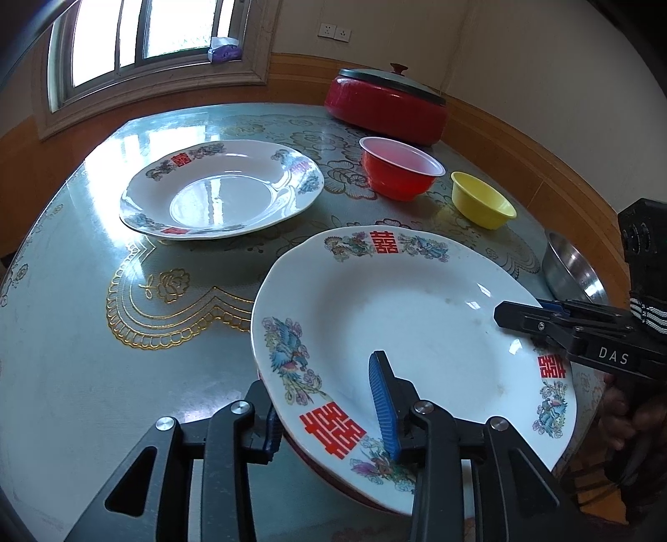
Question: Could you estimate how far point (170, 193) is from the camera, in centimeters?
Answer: Somewhere near 21.6 cm.

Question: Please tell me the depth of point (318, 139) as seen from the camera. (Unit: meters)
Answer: That's 0.419 m.

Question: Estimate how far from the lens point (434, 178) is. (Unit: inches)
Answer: 10.6 in or so.

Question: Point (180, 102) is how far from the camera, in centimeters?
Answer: Approximately 84.9 cm.

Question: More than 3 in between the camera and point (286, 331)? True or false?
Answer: true

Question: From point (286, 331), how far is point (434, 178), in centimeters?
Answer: Looks like 26.2 cm.

